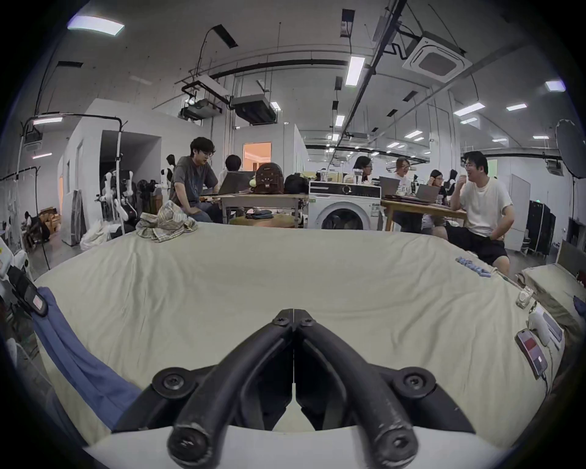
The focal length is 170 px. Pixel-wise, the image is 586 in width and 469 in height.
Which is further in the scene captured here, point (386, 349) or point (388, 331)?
point (388, 331)

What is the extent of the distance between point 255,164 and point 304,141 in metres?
2.642

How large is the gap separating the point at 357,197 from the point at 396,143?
7.482 m

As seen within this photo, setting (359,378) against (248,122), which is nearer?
(359,378)

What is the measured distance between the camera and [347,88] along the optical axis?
16.221 ft

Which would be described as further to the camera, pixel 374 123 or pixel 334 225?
pixel 374 123

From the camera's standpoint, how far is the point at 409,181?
185.9 centimetres

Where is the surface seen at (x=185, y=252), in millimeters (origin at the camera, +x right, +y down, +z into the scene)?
(-399, 67, 567)

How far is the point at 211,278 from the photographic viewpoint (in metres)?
0.422

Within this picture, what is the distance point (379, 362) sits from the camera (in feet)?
0.645

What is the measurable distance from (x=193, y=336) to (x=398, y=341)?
357 millimetres

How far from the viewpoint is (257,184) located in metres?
1.332

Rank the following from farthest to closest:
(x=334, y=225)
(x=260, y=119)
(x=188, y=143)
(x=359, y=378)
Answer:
1. (x=260, y=119)
2. (x=188, y=143)
3. (x=334, y=225)
4. (x=359, y=378)

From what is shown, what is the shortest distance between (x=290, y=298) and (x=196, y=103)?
601.4 centimetres

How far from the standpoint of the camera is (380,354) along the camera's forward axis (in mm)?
211

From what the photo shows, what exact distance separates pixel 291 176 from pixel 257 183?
0.305 metres

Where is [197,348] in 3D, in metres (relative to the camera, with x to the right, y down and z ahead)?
(-0.153, 0.183, 0.212)

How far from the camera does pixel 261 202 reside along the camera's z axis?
1455 millimetres

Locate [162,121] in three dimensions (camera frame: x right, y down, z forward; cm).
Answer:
(-355.8, -310.1, 316.6)

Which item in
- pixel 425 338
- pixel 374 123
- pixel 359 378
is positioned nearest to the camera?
pixel 359 378

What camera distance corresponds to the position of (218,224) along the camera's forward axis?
1.016 meters

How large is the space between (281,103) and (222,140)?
2.961 metres

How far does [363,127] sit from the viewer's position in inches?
253.53
